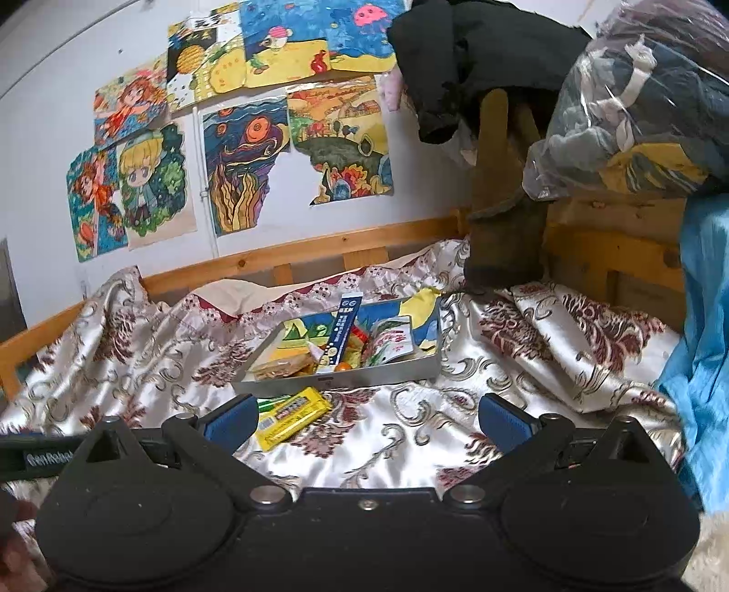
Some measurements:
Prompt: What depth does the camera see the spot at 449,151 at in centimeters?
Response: 73.0 cm

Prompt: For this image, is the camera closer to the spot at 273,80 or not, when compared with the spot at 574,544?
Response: No

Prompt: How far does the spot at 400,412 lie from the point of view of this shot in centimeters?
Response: 43.2 cm

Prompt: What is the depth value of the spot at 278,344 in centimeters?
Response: 72.2 cm

